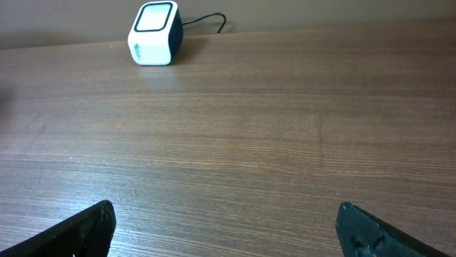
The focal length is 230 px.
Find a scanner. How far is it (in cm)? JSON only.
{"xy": [154, 32], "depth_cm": 45.2}
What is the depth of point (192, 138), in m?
0.328
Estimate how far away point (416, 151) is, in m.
0.268
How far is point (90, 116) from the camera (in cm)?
39.4
